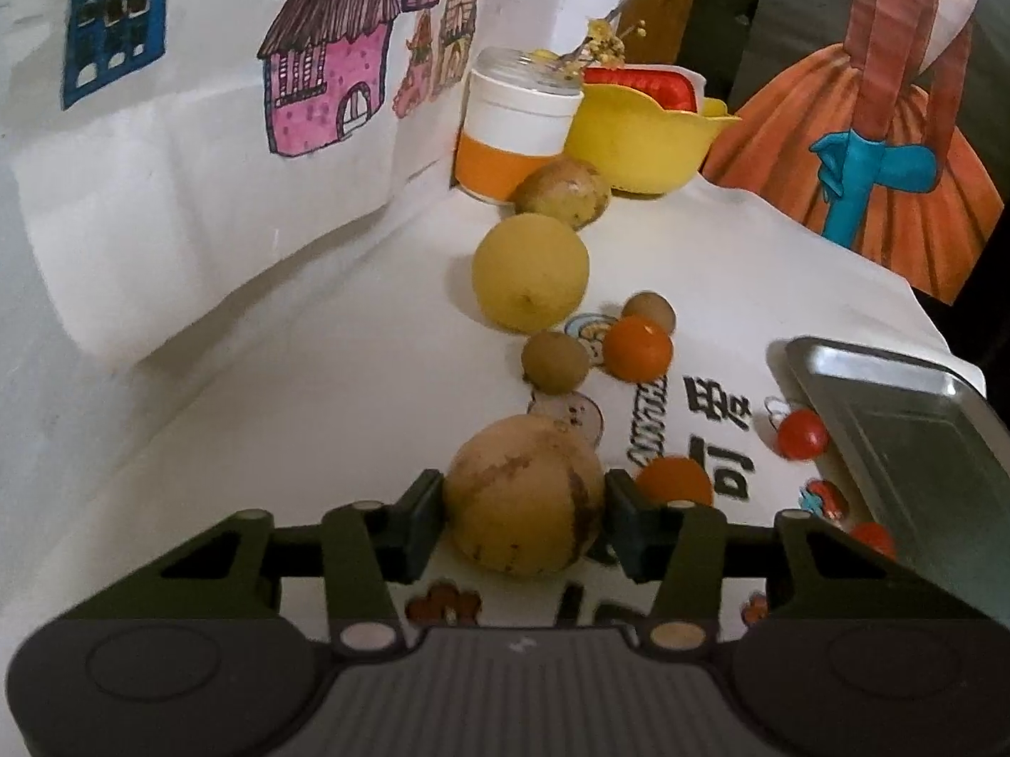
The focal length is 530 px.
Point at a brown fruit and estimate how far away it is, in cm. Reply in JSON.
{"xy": [646, 306], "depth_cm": 26.3}
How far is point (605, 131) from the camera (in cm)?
39.6
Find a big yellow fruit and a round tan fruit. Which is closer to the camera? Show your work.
Big yellow fruit: at (532, 264), depth ~ 22.9 cm
Round tan fruit: at (524, 486), depth ~ 12.9 cm
Comparison: 12.9 < 22.9
Answer: round tan fruit
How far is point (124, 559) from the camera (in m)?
0.12
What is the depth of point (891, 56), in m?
0.59
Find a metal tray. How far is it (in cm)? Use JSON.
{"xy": [939, 470], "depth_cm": 23.7}
